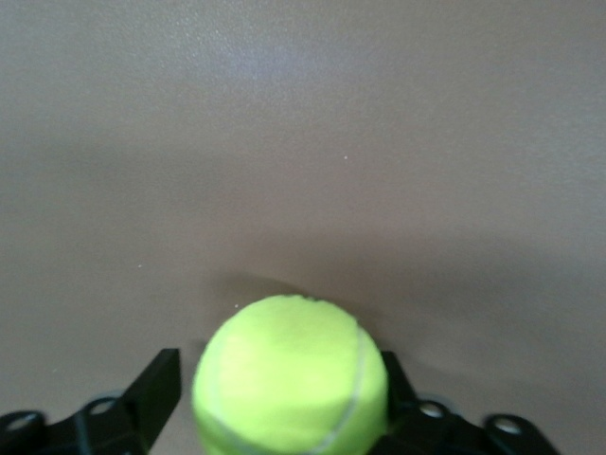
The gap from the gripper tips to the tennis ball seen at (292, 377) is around 0.050 m.
